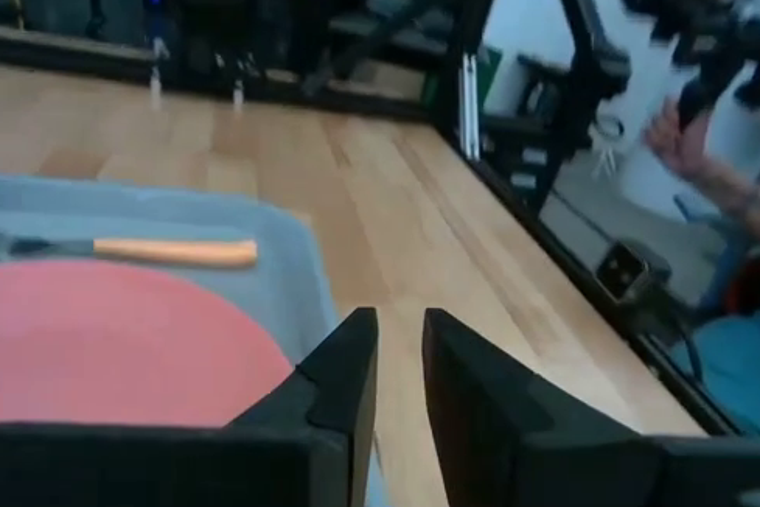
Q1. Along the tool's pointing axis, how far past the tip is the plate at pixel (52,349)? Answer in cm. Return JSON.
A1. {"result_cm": 13.3}

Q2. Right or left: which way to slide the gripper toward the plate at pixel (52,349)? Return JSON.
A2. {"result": "left"}

